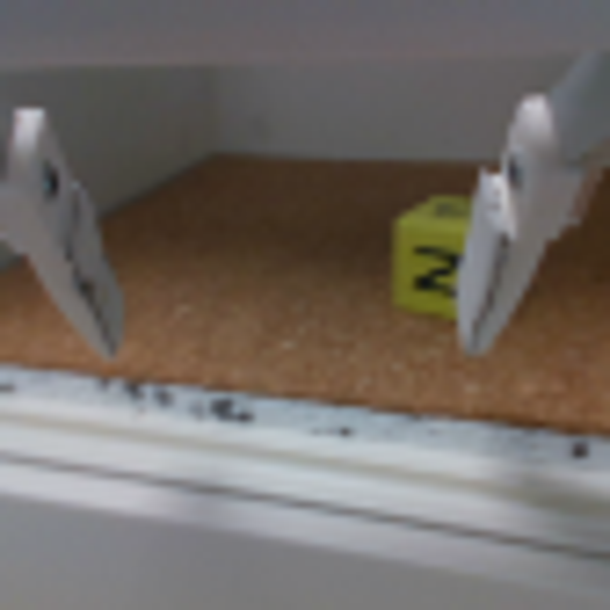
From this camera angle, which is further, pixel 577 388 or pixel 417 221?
pixel 417 221

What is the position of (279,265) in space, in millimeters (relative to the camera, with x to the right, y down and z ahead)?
(-14, -18, 333)

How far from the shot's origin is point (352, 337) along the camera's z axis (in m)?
0.264

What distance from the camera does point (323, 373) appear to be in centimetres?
24.0

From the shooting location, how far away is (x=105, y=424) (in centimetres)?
24.1

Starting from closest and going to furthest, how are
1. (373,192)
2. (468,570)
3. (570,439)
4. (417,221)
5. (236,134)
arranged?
(468,570) → (570,439) → (417,221) → (373,192) → (236,134)

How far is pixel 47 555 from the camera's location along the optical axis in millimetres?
211

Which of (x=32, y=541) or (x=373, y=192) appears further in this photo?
(x=373, y=192)

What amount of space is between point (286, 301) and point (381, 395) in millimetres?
80

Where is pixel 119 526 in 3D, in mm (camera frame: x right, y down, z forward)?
(-51, 59, 206)

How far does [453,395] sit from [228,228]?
0.193 metres

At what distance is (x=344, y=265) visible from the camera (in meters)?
0.330

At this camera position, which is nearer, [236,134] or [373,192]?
[373,192]

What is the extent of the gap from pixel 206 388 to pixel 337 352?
4.6 cm

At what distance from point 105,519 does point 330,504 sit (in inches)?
2.42

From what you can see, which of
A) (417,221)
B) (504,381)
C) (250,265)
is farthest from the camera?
(250,265)

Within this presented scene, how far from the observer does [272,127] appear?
1.781 ft

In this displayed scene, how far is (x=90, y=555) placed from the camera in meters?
0.208

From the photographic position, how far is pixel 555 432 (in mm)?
209

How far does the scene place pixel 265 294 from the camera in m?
0.303

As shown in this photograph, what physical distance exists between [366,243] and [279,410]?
0.477 feet

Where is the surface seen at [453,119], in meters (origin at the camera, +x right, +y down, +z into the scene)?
(0.092, -0.122, 0.501)

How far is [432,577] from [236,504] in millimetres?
55
